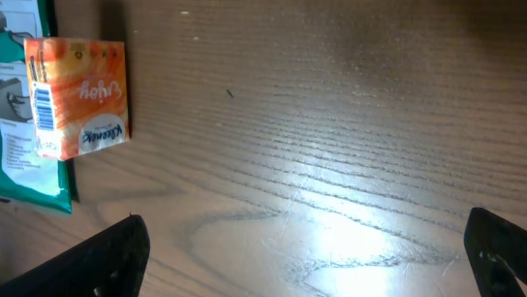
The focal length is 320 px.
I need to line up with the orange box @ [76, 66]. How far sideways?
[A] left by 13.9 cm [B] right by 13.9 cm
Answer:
[A] left by 13.9 cm
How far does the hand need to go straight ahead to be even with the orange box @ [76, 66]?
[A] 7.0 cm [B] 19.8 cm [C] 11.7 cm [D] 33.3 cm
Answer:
[C] 11.7 cm
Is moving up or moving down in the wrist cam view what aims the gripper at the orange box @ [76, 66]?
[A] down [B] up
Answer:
[B] up
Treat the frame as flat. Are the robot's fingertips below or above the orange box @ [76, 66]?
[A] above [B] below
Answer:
[B] below
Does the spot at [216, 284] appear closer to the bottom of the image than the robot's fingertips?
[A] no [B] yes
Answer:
[B] yes
